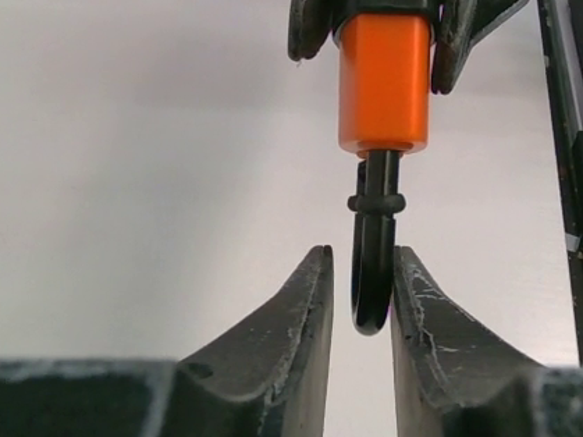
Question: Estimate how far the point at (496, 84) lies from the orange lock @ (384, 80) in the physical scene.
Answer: approx. 36.0 cm

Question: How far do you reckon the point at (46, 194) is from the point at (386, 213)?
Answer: approx. 32.4 cm

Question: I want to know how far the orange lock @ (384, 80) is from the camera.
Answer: approx. 11.8 cm

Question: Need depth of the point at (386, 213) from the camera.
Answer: approx. 12.8 cm

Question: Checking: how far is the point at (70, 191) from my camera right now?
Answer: approx. 40.3 cm

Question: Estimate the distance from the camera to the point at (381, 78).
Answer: approx. 11.8 cm

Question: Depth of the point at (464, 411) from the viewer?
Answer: approx. 4.5 cm

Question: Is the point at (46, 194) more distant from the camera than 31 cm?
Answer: yes

